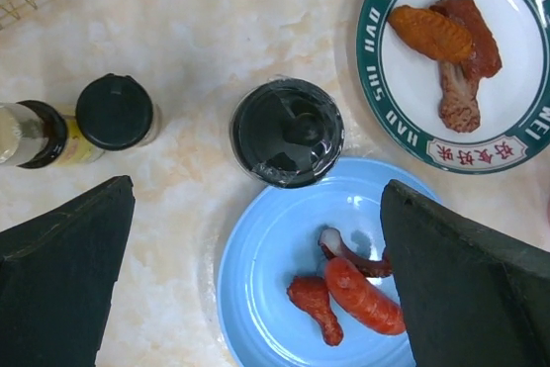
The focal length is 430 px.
Splitting the photo down the middle, which half would be safe to throw away if the dark-lidded jar @ (22,135) is needed, right or left?
Answer: Right.
If arms enter from the left and right edges of the photo and the nearer arm always does the grasp, should the left arm take the dark-lidded jar @ (22,135)?
Answer: Yes.
Want the black-lidded jar @ (118,115) farther from the image centre? Push it from which side, left or right?
Answer: Right.
Assuming x increases rightward, does the black-lidded jar @ (118,115) have a smaller x-coordinate than the image's centre pixel?
Answer: Yes.
